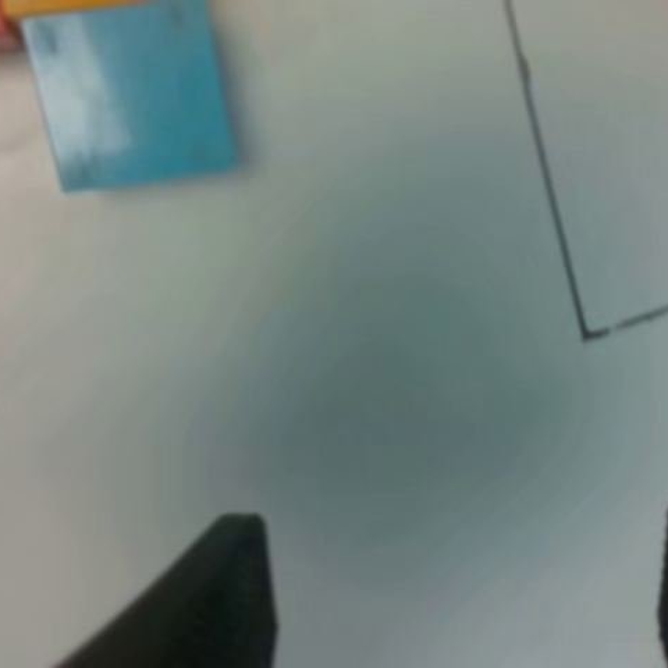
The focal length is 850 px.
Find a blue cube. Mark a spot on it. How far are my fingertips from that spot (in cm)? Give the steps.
Where the fingertips would meet: pixel (447, 546), depth: about 12.0 cm
Blue cube: pixel (128, 91), depth: about 20.0 cm
Ahead = object depth - fingertip depth = 20.0 - 12.0 = 8.0 cm
Right of the fingertips: about -7.3 cm
Down from the fingertips: about -8.7 cm
Distance = sqrt(ahead^2 + right^2 + down^2) = sqrt(8.0^2 + (-7.3)^2 + (-8.7)^2) = 13.9 cm
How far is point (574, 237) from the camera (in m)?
0.282
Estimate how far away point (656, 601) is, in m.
0.333
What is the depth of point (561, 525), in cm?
31.1
